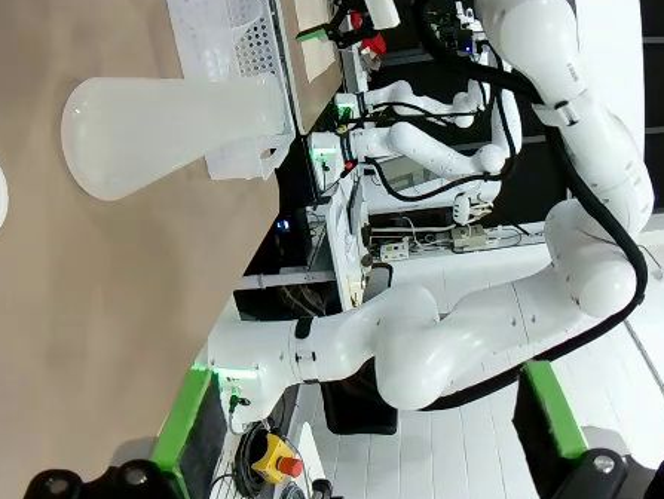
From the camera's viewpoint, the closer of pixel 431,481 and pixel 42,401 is pixel 42,401.
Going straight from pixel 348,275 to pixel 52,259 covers 185.9 centimetres.
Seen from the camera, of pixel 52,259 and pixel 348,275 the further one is pixel 348,275.
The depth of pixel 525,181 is 451.5 centimetres.
